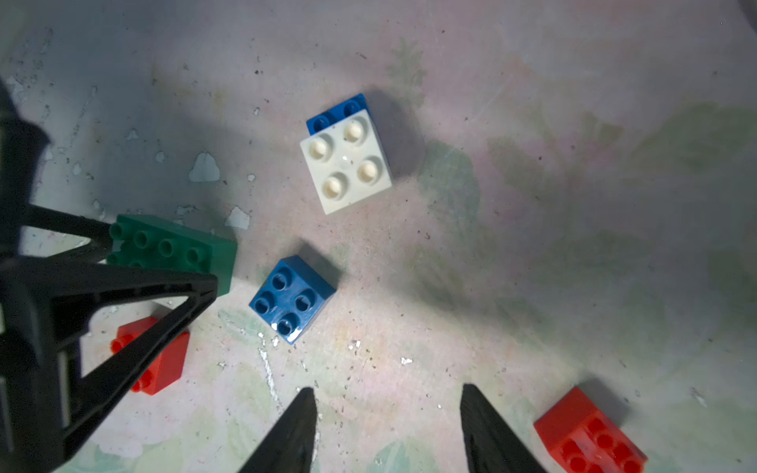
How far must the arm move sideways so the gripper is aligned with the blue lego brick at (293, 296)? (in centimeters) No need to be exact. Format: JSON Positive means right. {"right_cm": -5}
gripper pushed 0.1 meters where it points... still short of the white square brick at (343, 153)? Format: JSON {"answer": false}
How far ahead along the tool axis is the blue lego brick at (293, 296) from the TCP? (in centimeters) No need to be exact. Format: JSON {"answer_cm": 5}
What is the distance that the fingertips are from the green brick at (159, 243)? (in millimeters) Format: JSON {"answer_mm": 145}
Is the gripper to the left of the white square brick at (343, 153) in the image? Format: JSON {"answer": false}
